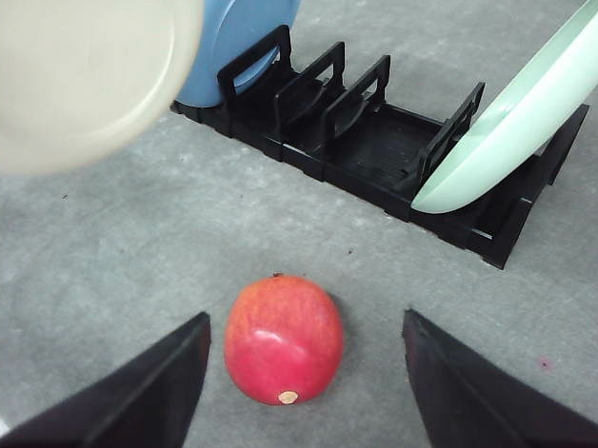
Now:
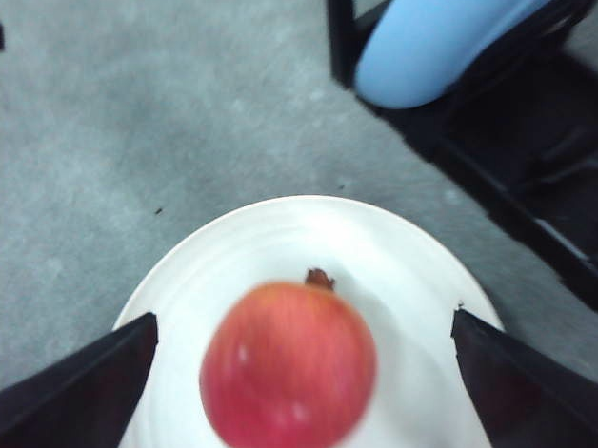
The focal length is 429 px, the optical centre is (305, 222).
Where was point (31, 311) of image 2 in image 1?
out of view
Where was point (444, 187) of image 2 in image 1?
[244, 149]
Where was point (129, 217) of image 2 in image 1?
[50, 203]
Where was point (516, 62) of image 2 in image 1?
[269, 81]
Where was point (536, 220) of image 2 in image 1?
[283, 146]
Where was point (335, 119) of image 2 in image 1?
[180, 130]
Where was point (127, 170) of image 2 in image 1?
[47, 181]
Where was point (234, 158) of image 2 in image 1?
[118, 160]
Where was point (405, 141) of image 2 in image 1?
[221, 132]
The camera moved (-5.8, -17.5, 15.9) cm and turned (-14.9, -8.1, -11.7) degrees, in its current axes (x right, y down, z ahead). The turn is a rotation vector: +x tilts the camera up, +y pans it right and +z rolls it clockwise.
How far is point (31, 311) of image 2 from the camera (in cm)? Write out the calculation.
Same point in image 1: out of view, so can't triangulate
Estimated depth ≈ 26.2 cm
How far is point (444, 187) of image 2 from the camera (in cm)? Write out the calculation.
Same point in image 1: (244, 149)
Lens distortion: small
With the camera's turn undone = (244, 149) rotated by (14.9, 8.1, 11.7) degrees = (332, 22)
Disparity in y = 22 - 187 = -165 px
Pixels from centre = 22 - 222 = -200 px
Depth = (focal length × move down - pixels from centre × move ahead) / disparity = (429 × (-17.5) - (-200) × 15.9) / (-165) = (-7507.5 - (-3180)) / (-165) = -4327.5 / (-165) = 26.2 cm
